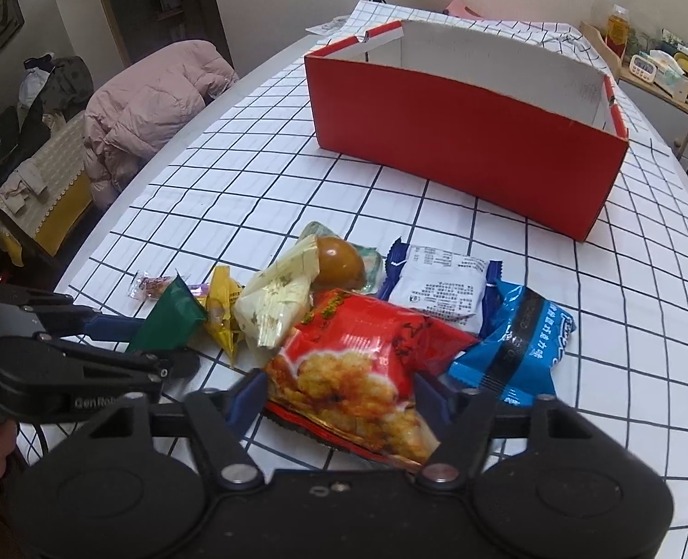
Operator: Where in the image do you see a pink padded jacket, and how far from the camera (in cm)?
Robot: (152, 108), 78.9 cm
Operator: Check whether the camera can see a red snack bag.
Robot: Yes.
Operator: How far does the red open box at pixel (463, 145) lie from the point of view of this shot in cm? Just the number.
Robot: 25.2
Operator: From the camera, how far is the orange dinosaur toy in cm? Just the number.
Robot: Not in frame.
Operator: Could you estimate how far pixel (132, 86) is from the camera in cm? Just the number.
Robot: 79.9
